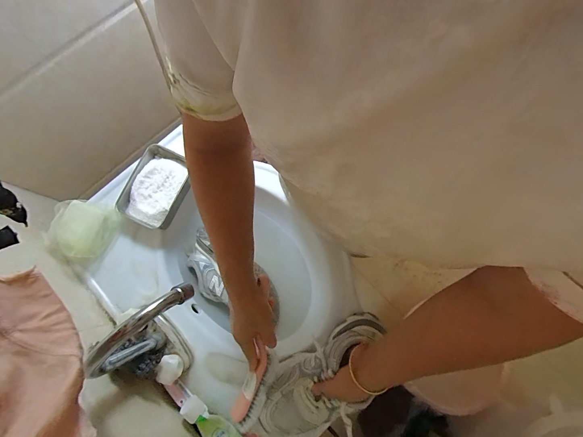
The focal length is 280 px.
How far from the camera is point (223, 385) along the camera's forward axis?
1.567 ft

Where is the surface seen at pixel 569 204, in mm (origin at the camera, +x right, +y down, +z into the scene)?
(133, -6, 135)

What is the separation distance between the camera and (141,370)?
1.364 ft

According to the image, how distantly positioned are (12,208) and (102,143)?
506 millimetres

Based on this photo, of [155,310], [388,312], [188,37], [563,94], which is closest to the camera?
[563,94]

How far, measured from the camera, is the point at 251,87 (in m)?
0.190

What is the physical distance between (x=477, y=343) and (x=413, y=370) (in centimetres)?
8.5

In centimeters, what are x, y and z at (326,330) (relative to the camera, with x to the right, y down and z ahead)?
(6.2, 19.7, 49.7)

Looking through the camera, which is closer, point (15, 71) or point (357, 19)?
point (357, 19)

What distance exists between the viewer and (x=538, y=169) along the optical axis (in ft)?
0.445

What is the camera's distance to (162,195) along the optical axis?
52.4cm

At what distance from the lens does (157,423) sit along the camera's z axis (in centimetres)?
43.3

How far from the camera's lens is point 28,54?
430 mm

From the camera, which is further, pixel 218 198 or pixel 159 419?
pixel 159 419

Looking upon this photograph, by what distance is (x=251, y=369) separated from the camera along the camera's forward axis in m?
0.441

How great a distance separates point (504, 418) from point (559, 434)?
0.142 meters

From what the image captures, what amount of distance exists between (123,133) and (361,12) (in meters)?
0.728

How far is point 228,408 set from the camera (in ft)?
1.568

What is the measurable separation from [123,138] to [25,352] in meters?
0.628

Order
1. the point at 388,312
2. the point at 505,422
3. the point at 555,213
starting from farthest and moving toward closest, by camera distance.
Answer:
the point at 388,312, the point at 505,422, the point at 555,213

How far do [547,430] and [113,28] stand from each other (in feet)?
4.381

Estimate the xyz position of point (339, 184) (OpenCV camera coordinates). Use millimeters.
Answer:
(38, -27, 224)

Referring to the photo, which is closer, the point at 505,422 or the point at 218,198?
the point at 218,198
